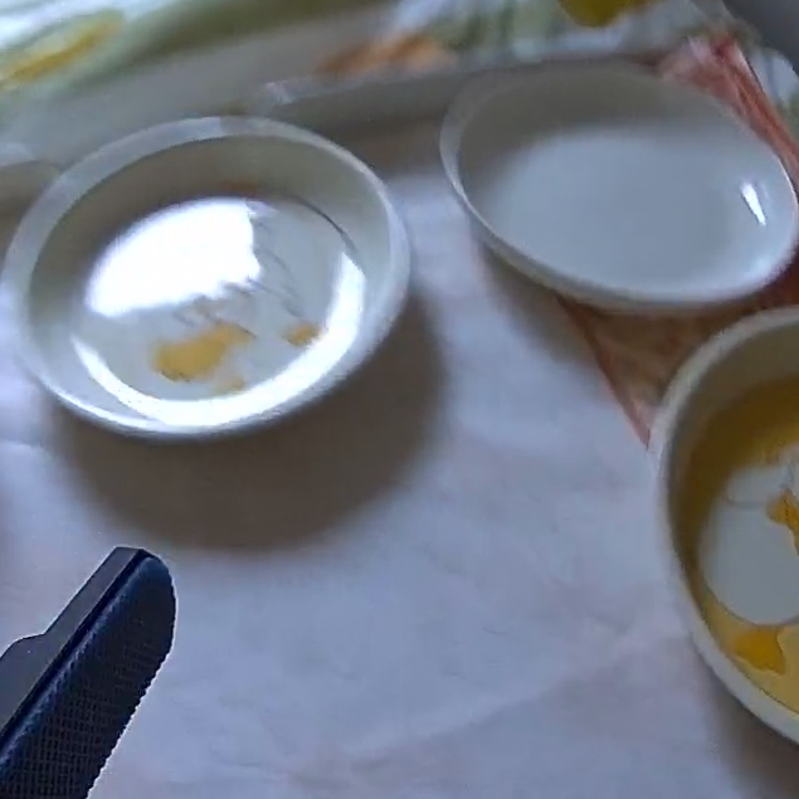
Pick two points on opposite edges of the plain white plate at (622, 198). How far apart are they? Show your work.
Physical span ≈ 18.3 cm
Edge pixels: (441, 124), (795, 253)
Apparent span = sqrt((795 - 441)^2 + (253 - 124)^2) = 377 px
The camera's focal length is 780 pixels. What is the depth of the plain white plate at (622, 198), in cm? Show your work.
Distance = focal length * physical span / apparent span = 780 * 18.3 / 377 = 37.9 cm
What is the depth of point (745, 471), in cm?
29.6
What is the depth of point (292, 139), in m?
0.359
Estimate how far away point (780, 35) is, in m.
1.016
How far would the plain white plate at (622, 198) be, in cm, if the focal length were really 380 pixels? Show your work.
Distance = focal length * physical span / apparent span = 380 * 18.3 / 377 = 18.4 cm
